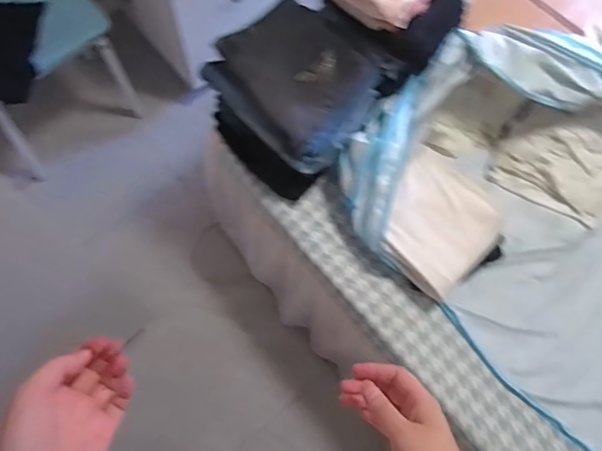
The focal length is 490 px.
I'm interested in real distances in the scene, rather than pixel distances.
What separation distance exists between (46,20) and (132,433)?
3.860 ft

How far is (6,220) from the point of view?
117.2cm

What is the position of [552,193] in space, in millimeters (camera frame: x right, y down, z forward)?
(558, -71, 1096)

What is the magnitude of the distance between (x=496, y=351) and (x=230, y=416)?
817 mm

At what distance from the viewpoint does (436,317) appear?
1.027 metres

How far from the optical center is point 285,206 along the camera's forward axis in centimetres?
109.2

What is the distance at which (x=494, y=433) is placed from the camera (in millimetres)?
926

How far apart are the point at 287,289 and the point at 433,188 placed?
0.511 m

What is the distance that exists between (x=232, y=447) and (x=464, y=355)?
2.588 ft

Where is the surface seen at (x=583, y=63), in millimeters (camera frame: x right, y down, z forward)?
(579, -331, 1013)

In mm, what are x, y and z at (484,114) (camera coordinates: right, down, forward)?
(429, -260, 1156)

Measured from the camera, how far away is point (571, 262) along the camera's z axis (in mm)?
1081

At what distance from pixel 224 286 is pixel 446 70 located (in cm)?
89.0

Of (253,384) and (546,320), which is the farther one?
(253,384)

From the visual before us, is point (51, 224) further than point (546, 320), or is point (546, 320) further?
point (51, 224)

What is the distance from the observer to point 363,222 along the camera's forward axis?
39.52 inches

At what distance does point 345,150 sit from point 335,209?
0.151 meters

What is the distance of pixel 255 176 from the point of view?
110.3cm

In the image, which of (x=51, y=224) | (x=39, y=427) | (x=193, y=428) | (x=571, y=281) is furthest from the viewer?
(x=193, y=428)

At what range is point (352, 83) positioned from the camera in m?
0.974

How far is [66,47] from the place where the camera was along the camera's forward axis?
129.2cm

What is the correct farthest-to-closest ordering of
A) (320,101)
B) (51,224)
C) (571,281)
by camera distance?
(51,224) > (571,281) > (320,101)

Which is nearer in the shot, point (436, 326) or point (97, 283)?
point (436, 326)
